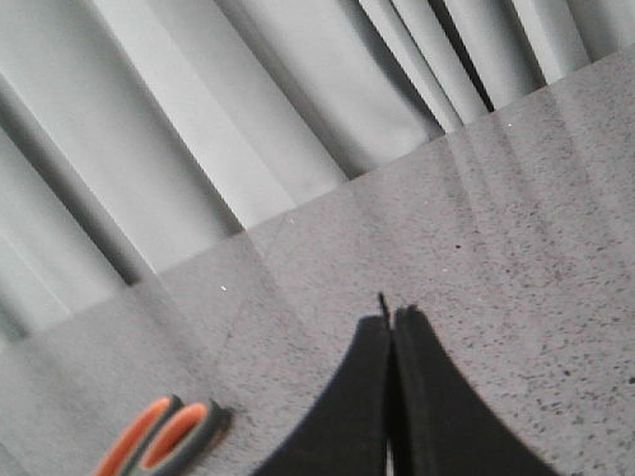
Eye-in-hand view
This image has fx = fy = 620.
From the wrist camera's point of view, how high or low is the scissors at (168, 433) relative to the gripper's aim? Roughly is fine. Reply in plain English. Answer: The scissors at (168, 433) is 18 cm down.
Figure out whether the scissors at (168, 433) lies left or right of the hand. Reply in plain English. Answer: Left, judging by the image.
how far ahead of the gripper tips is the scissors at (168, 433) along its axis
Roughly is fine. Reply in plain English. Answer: Looks like 18 cm.
